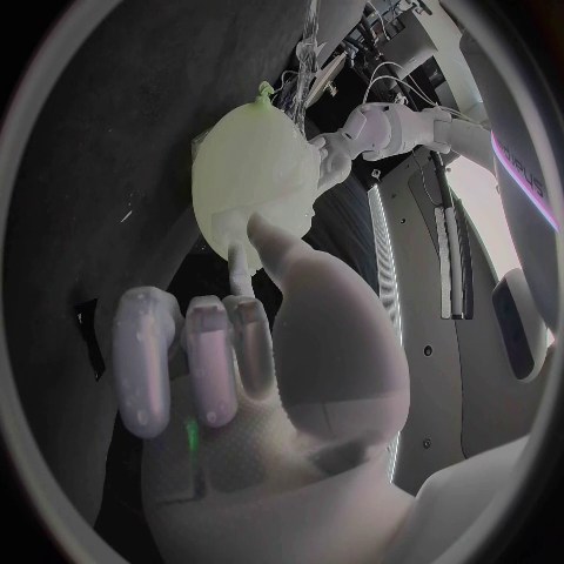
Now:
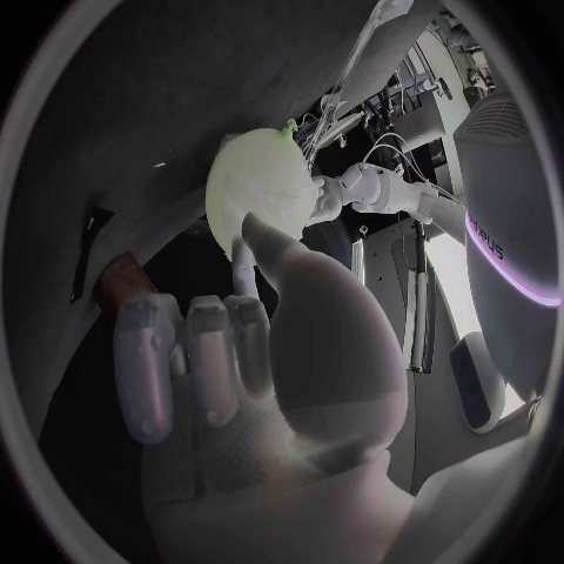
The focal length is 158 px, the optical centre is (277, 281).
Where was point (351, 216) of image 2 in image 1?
[363, 165]
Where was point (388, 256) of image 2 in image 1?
[407, 194]
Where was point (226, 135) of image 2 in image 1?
[193, 140]
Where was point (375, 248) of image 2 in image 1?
[392, 189]
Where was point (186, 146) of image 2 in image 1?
[148, 178]
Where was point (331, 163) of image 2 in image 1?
[328, 115]
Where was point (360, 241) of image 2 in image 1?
[374, 186]
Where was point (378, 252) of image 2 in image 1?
[396, 192]
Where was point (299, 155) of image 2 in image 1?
[287, 122]
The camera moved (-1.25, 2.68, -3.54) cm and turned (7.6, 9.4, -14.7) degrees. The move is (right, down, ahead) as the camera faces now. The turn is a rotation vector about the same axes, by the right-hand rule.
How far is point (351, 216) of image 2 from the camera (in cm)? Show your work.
Match in image 1: (363, 165)
Lens distortion: too large to triangulate
Estimated depth ≈ 244.1 cm
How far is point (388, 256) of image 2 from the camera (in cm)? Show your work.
Match in image 1: (407, 194)
Lens distortion: too large to triangulate
Estimated depth ≈ 187.7 cm
